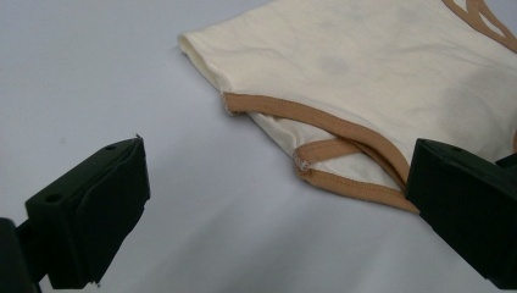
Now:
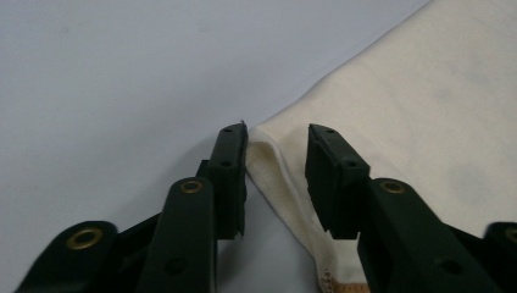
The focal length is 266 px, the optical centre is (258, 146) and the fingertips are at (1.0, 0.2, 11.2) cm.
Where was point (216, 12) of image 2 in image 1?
out of view
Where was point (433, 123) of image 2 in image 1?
[314, 36]
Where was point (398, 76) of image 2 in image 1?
[294, 13]
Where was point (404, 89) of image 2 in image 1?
[296, 19]
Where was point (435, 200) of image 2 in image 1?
[307, 71]
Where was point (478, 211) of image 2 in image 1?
[335, 77]
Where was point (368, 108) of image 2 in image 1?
[269, 27]
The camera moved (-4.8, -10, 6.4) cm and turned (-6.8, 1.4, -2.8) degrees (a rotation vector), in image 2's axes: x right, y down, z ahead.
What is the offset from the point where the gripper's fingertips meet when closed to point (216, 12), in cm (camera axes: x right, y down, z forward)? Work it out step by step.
Match in image 1: out of view, so can't triangulate
Depth ≈ 14.5 cm
Right of the camera = (x - centre x) * depth / focal length = (216 - 258) * 14.5 / 266 = -2.3 cm
Down from the camera = (y - centre y) * depth / focal length = (12 - 146) * 14.5 / 266 = -7.3 cm
Offset = (right, down, depth) - fingertips = (-2.3, -7.3, 14.5) - (1.0, 0.2, 11.2) = (-3.3, -7.5, 3.3) cm
Between the fingers? no
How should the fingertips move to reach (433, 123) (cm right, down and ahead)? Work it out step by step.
Match in image 1: (314, 36)
Lens distortion: small
Without the rotation = (314, 36) rotated by (6.8, -1.4, 2.8) degrees = (317, 1)
Disparity in y = 1 - 123 = -122 px
Pixels from centre = 1 - 146 = -145 px
Depth = (focal length * move down - pixels from centre * move ahead) / disparity = (266 * (-10) - (-145) * 6.4) / (-122) = (-2660 - (-928)) / (-122) = -1732 / (-122) = 14.2 cm
Right of the camera = (x - centre x) * depth / focal length = (433 - 258) * 14.2 / 266 = 9.3 cm
Down from the camera = (y - centre y) * depth / focal length = (123 - 146) * 14.2 / 266 = -1.2 cm
Offset = (right, down, depth) - fingertips = (9.3, -1.2, 14.2) - (1.0, 0.2, 11.2) = (8.3, -1.4, 3.0) cm
Between the fingers? no
